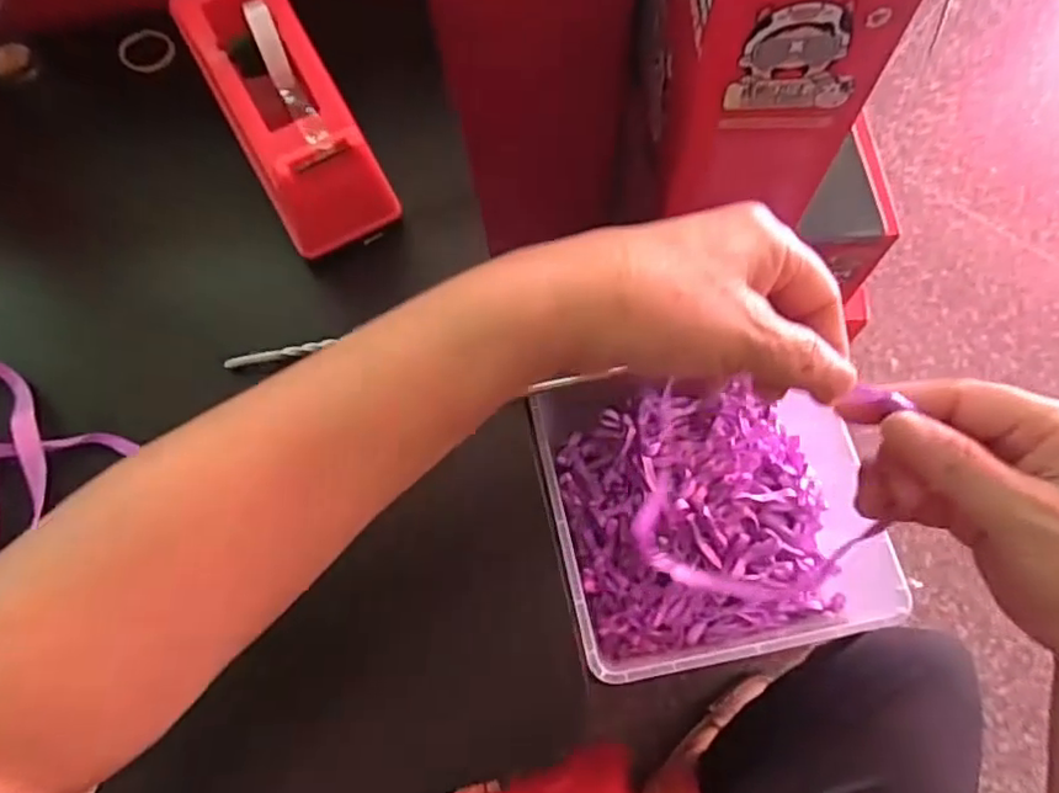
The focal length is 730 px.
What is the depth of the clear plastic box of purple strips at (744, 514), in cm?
75.9
